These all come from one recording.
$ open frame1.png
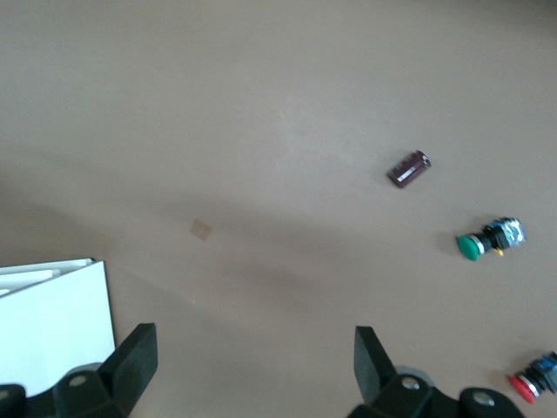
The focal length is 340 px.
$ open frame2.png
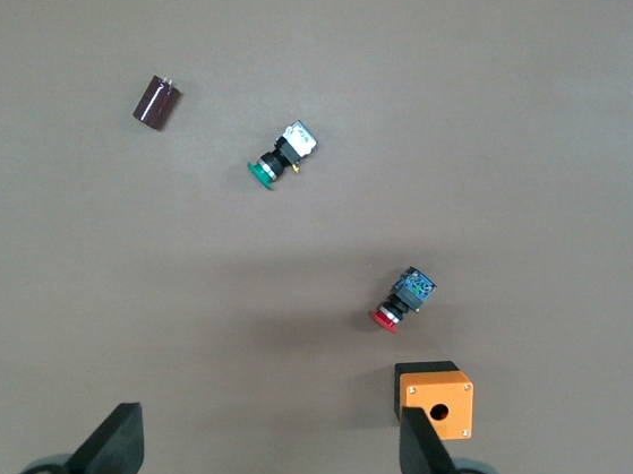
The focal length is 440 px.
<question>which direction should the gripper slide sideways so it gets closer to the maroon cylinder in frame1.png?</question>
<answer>right</answer>
